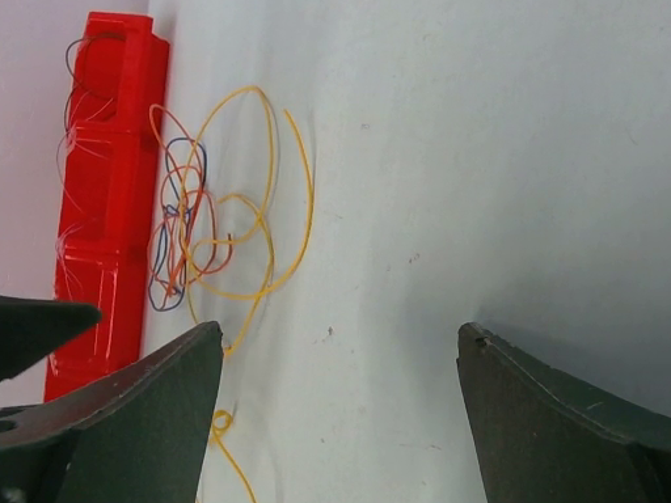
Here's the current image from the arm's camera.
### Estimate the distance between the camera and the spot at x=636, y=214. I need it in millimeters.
111 mm

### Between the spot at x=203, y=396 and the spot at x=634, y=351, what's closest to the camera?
The spot at x=634, y=351

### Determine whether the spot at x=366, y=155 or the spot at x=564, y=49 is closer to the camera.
The spot at x=564, y=49

